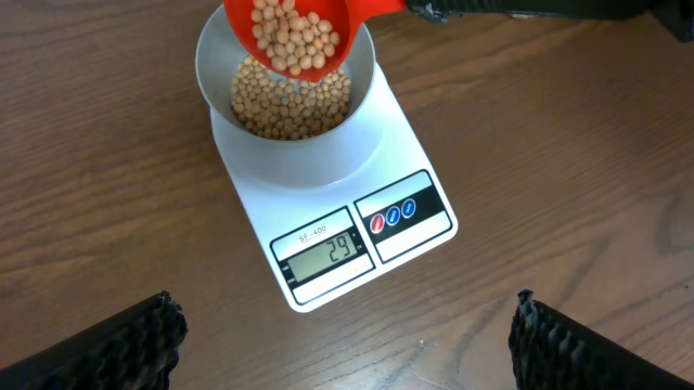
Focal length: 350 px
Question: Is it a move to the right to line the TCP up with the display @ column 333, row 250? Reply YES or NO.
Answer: NO

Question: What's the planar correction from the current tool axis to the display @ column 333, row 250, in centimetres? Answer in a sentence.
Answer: The in-plane displacement from the gripper axis to the display @ column 333, row 250 amounts to 1.2 cm left and 9.0 cm down.

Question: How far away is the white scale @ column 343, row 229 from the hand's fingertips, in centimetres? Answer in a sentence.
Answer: Measured from the fingertips, the white scale @ column 343, row 229 is 18.6 cm away.

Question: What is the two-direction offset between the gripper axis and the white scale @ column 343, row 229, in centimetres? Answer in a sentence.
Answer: The alignment correction needed for the white scale @ column 343, row 229 in the tool frame is 0.5 cm left and 7.5 cm down.

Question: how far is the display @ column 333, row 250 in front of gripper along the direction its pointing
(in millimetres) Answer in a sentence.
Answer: In the pointing direction, the distance still to close between the jaws and the display @ column 333, row 250 is 160 mm.

